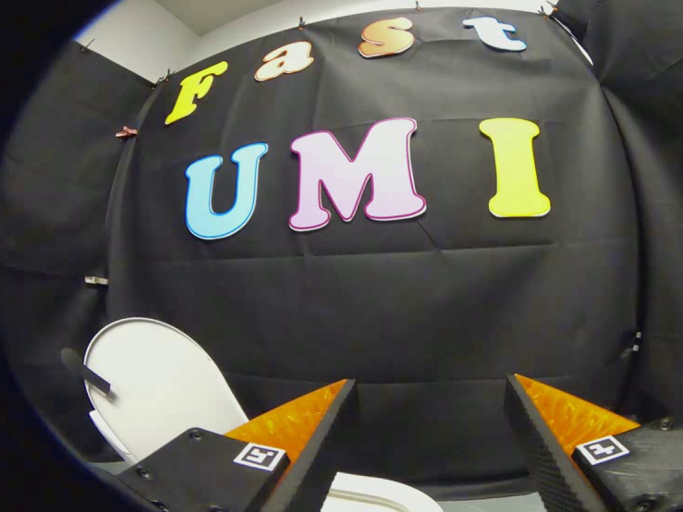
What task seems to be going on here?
Unclear; an open gripper near white objects
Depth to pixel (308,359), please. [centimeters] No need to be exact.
approximately 64 centimetres
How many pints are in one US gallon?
8 pints
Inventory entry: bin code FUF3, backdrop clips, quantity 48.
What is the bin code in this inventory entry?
FUF3
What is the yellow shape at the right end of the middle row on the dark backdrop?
The letter I
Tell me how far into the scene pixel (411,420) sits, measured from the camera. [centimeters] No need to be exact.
approximately 56 centimetres
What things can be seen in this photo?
Colourful letters on a black cloth backdrop, clips, a white rounded object with a dark handle-like part, part of another white object, and two gripper fingers with orange parts and square markers.
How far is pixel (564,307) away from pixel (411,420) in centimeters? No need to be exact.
approximately 44 centimetres
